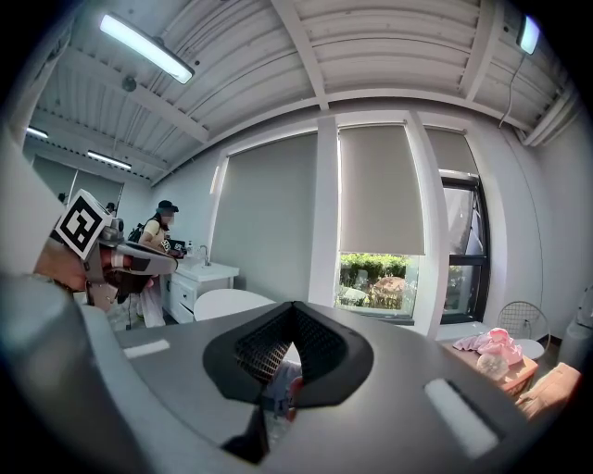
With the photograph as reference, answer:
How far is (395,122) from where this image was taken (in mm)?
1131

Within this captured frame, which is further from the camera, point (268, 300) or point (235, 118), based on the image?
point (235, 118)

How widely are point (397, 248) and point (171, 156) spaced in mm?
4522

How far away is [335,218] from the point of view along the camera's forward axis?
115.5 cm

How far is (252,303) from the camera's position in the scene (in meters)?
1.183

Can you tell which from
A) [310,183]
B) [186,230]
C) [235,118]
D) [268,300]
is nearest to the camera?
[268,300]

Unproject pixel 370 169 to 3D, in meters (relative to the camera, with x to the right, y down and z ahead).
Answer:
(0.766, -0.640, 1.232)

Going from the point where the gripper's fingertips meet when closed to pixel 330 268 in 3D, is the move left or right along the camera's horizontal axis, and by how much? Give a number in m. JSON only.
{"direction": "right", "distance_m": 0.306}

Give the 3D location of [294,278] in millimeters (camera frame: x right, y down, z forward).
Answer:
(3, 457, 1382)

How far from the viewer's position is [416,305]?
99.4 cm

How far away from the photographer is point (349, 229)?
124.4cm

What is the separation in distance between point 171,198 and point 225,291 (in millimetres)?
3018

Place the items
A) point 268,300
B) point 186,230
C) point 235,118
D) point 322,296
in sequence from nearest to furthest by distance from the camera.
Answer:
point 322,296
point 268,300
point 235,118
point 186,230

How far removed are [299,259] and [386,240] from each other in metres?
0.841

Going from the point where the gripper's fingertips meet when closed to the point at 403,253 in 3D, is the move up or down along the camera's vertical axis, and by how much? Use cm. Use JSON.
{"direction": "down", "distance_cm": 12.0}

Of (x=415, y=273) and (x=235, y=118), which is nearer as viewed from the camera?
(x=415, y=273)

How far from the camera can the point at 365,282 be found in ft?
4.251

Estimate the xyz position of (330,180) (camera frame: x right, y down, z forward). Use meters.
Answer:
(0.337, -0.485, 1.224)

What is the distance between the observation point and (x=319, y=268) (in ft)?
3.757

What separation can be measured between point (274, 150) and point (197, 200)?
4.933 ft

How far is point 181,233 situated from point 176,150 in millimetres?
1905

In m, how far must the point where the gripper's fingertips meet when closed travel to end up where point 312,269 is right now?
1.101

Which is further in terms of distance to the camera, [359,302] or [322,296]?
[359,302]

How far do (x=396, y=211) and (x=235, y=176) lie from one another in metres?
2.119

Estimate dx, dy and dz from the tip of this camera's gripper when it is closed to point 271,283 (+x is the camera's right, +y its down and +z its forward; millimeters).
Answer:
(-243, 500, 1364)

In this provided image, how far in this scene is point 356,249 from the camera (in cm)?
119.9

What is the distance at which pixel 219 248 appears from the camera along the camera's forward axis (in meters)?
1.861
